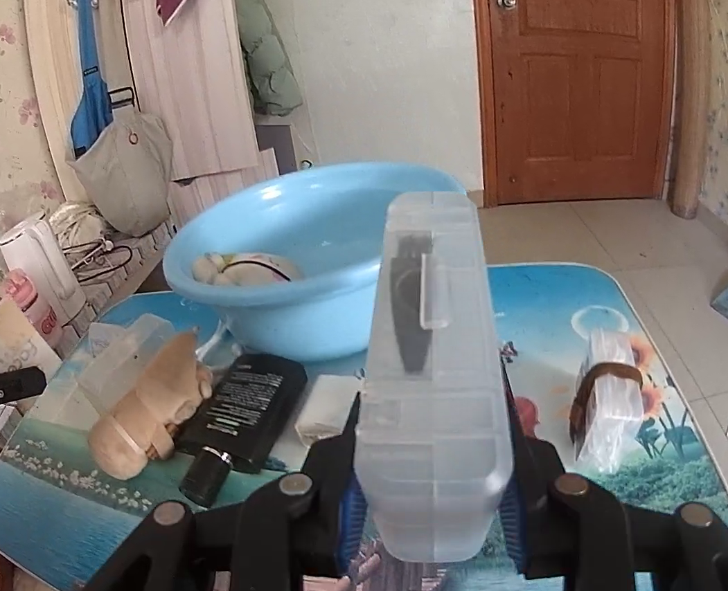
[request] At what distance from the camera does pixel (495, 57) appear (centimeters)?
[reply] 139.1 centimetres
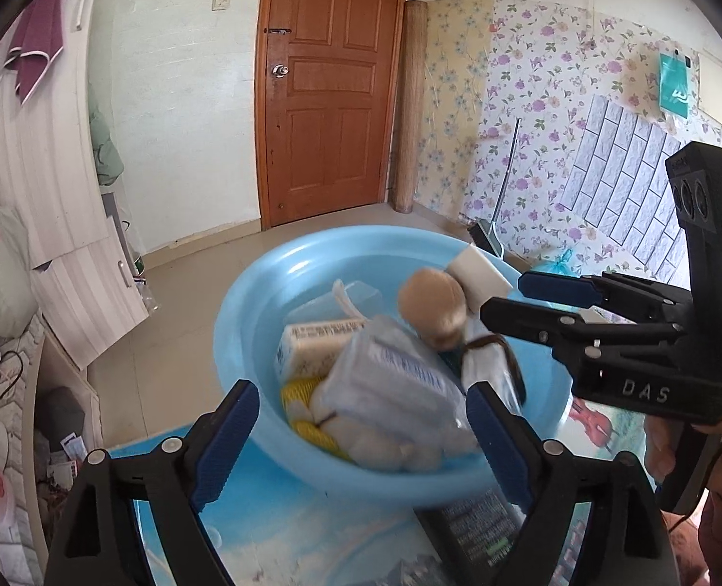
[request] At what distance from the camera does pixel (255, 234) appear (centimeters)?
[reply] 154.9 centimetres
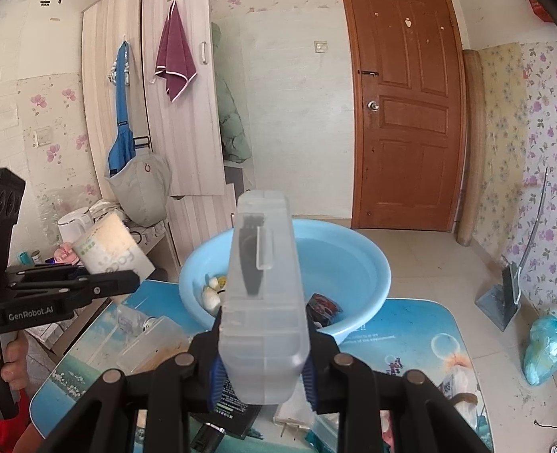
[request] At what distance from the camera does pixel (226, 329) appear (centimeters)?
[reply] 8.4 centimetres
